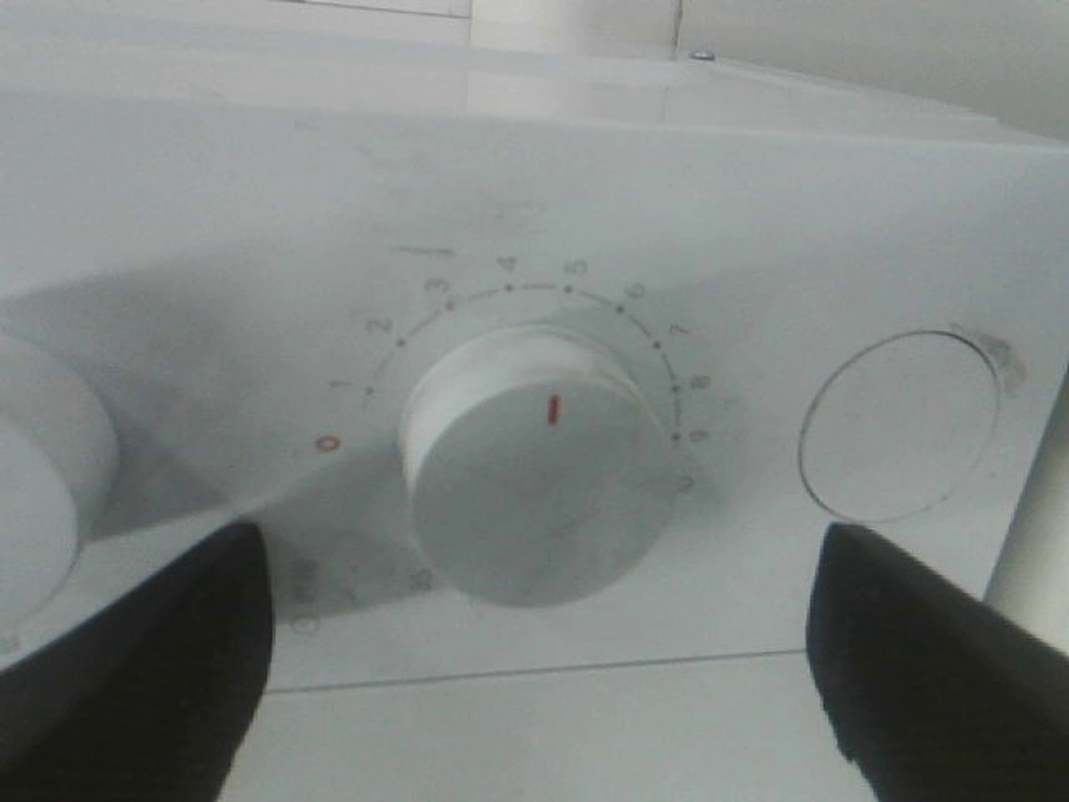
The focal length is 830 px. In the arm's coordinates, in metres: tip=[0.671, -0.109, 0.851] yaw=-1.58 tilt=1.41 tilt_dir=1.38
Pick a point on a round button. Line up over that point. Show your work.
Round button: pixel (902, 426)
Where the gripper would land: (536, 585)
Offset right in the picture ≈ -0.008 m, after correcting for the viewing angle (in raw pixels, the point is right of the landing spot)
Offset up in the picture ≈ 0.019 m
Picture right, in the arm's axes = (cos(yaw), sin(yaw)) = (cos(-1.58), sin(-1.58)) = (-0.009, -1.000)
Picture up, in the arm's axes = (-sin(yaw), cos(yaw)) = (1.000, -0.009)
Move = offset right × picture right + offset up × picture up = -0.008 × (-0.009, -1.000) + 0.019 × (1.000, -0.009) = (0.019, 0.008) m
Goal = tip + move = (0.671, -0.109) + (0.019, 0.008) = (0.690, -0.101) m
Distance to move = √(0.019² + 0.008²) = 0.021 m
Lined up already (within 0.02 m)? 0.021 ≥ 0.02, so no
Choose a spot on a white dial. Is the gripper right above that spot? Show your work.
White dial: pixel (531, 485)
Where the gripper would land: (536, 585)
Offset right in the picture ≈ 0.009 m
Offset up in the picture ≈ 0.018 m
Picture right, in the arm's axes = (cos(yaw), sin(yaw)) = (cos(-1.58), sin(-1.58)) = (-0.009, -1.000)
Picture up, in the arm's axes = (-sin(yaw), cos(yaw)) = (1.000, -0.009)
Move = offset right × picture right + offset up × picture up = 0.009 × (-0.009, -1.000) + 0.018 × (1.000, -0.009) = (0.018, -0.009) m
Goal = tip + move = (0.671, -0.109) + (0.018, -0.009) = (0.689, -0.118) m
Distance to move = √(0.018² + (-0.009)²) = 0.02012 m
Lined up (within 0.02 m)? 0.02012 ≥ 0.02, so no
